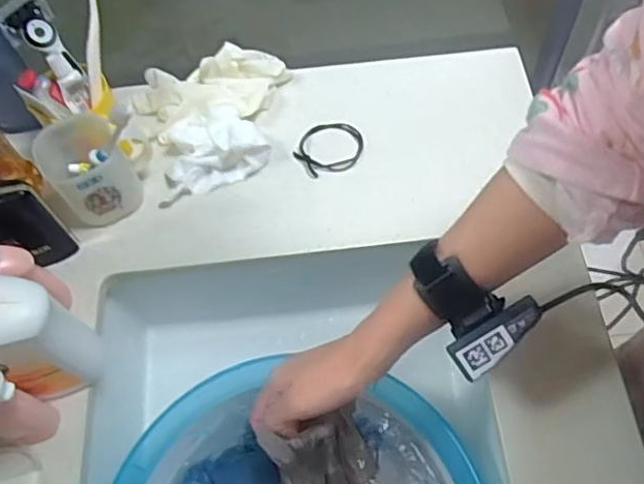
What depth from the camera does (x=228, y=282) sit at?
67.8 centimetres

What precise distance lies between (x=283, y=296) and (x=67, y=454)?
275mm

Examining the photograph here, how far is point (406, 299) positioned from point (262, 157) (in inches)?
10.11

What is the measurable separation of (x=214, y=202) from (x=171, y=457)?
0.800ft

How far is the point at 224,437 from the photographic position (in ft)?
1.852

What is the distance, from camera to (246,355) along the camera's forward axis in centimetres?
67.9

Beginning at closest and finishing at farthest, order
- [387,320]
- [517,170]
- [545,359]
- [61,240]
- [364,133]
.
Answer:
[517,170]
[387,320]
[545,359]
[61,240]
[364,133]

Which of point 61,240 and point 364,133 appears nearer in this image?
point 61,240

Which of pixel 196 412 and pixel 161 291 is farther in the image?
pixel 161 291

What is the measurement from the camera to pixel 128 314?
2.154 ft

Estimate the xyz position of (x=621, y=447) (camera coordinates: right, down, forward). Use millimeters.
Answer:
(248, 170, 483)

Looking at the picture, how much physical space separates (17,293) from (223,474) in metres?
0.238

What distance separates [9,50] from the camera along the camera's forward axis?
0.585 meters

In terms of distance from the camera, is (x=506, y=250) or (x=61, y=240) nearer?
(x=506, y=250)

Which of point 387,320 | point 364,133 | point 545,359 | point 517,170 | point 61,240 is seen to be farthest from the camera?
point 364,133

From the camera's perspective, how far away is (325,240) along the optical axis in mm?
565

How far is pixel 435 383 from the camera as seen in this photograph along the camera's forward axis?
1.988 ft

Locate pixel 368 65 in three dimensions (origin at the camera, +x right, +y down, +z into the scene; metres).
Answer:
(0.051, -0.196, 0.670)

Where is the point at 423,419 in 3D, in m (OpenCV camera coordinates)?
(0.091, 0.158, 0.525)

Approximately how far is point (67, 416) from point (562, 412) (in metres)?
0.415

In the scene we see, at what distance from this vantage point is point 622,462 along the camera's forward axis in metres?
0.481

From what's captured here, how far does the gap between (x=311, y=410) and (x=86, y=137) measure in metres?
0.346

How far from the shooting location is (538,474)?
492 millimetres
